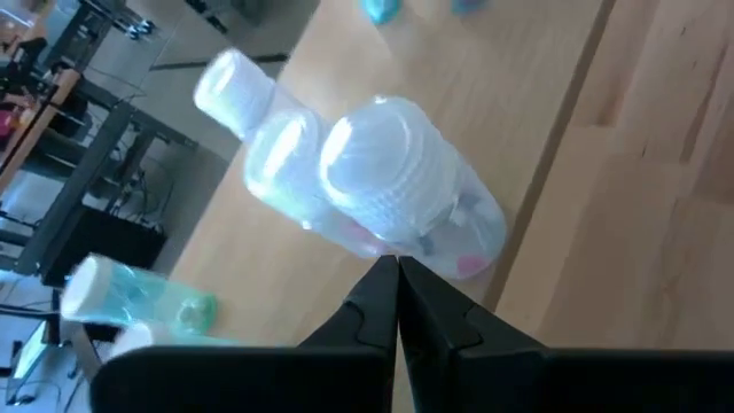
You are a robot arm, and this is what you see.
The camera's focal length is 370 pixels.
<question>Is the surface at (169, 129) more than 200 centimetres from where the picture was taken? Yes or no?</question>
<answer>Yes</answer>
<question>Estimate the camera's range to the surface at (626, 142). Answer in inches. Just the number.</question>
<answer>9.8</answer>
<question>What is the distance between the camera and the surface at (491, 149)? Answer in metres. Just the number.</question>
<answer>0.138</answer>
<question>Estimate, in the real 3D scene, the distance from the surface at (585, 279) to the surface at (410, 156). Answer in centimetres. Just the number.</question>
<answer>19.1</answer>
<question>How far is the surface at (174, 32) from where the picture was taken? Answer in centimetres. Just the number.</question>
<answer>412.4</answer>
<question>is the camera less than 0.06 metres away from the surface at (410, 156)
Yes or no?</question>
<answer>No</answer>
